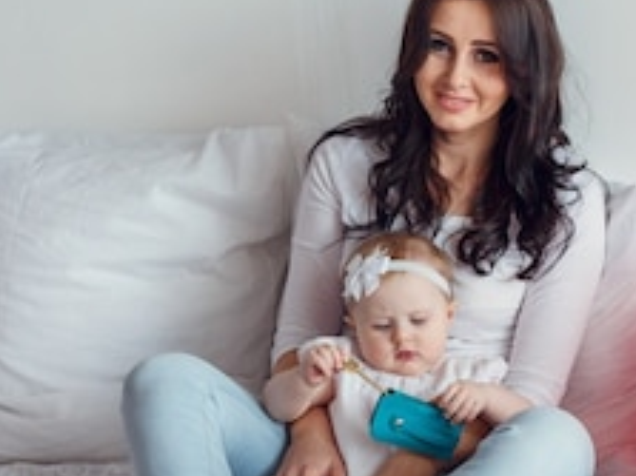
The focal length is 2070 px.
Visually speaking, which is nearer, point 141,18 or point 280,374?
point 280,374

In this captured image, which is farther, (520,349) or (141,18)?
(141,18)

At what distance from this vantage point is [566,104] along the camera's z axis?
2.44 metres

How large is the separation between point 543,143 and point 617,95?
0.17 metres

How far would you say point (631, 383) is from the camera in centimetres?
234

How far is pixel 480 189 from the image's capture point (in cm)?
234

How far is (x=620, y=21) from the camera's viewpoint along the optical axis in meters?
2.40

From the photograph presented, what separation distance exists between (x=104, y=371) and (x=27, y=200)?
0.78 ft

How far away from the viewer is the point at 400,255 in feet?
7.14

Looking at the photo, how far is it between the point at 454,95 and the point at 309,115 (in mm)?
372

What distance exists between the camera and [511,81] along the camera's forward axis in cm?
228

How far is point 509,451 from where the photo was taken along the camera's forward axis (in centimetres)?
201

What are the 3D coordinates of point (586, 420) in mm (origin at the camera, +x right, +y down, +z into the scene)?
(305, 208, 2333)

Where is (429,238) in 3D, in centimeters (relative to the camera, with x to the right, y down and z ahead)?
(12, 0, 232)

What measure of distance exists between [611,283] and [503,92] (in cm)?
26

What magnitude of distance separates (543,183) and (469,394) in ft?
1.01

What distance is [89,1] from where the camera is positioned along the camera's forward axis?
2.72m

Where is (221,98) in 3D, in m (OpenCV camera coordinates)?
(-0.12, -0.18, 2.65)

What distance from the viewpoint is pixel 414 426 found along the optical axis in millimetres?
2124

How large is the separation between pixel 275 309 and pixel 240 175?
171mm
